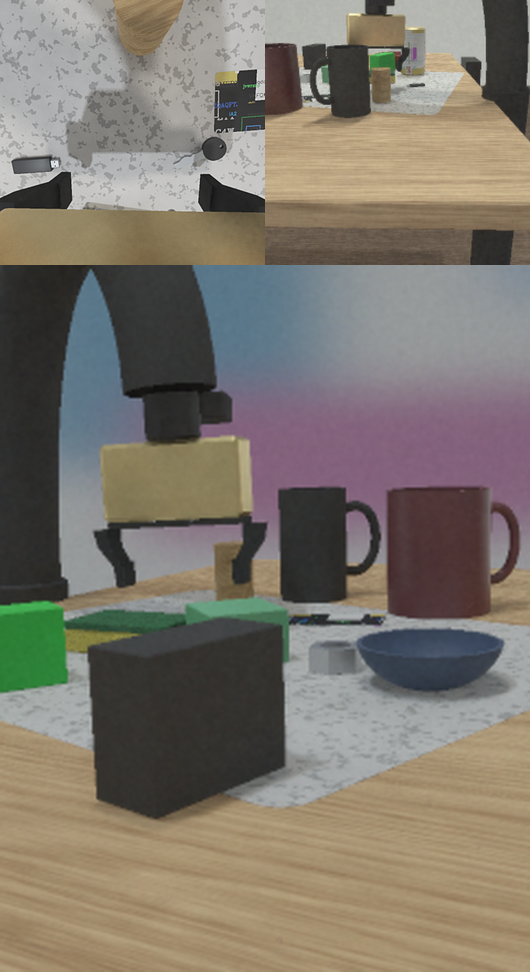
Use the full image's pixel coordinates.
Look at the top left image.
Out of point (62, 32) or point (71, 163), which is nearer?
point (62, 32)

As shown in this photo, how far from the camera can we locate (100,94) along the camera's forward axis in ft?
0.552

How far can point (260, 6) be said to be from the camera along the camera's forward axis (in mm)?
156

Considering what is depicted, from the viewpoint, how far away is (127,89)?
0.550 ft

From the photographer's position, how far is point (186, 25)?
0.518 ft

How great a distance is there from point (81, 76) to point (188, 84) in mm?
93

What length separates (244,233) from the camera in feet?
0.228

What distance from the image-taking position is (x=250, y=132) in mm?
177

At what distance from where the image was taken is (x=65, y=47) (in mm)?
160

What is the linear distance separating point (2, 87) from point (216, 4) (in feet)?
0.626

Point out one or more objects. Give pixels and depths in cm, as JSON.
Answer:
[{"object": "key", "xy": [206, 152], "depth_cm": 17.7}, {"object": "plug", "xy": [34, 164], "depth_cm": 17.4}, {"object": "cylinder", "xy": [145, 15], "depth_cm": 10.0}, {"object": "card", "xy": [247, 100], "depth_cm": 17.0}]

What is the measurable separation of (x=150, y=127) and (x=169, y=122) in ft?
0.057

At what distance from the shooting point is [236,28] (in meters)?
0.159

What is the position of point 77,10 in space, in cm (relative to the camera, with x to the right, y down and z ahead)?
(-4.4, -9.7, 15.5)

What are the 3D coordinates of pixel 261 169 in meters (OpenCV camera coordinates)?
(0.126, 0.036, 0.185)

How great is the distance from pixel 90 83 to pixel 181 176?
0.396ft
